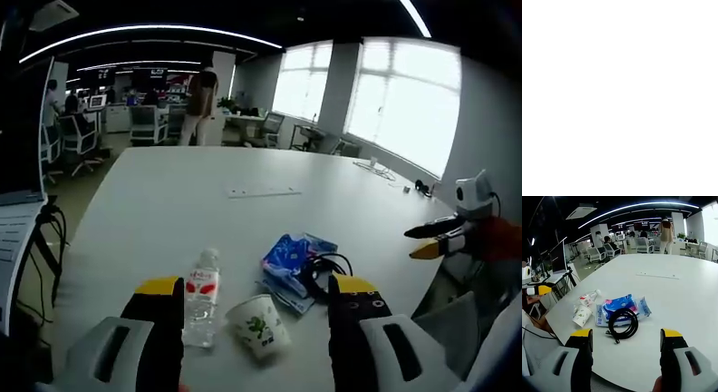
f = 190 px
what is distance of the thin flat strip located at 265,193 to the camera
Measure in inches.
25.4 inches
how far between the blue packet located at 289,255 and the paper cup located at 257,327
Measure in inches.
7.6 inches
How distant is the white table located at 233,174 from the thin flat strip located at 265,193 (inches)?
7.0 inches
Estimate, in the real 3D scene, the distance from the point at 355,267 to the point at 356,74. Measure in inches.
122.0 inches
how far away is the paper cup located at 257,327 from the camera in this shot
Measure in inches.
7.7 inches
